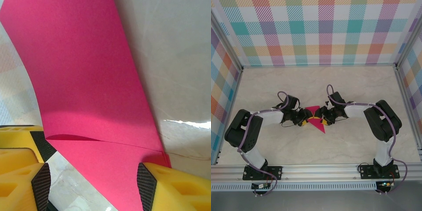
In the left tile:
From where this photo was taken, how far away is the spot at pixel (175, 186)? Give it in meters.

0.070 m

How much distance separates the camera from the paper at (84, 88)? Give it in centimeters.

9.5 cm

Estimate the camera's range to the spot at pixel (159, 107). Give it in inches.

2.9 in

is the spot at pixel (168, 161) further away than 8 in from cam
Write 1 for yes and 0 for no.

0

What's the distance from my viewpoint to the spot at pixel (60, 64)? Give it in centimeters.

10.0 cm

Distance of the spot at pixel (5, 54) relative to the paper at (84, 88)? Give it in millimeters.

123 mm

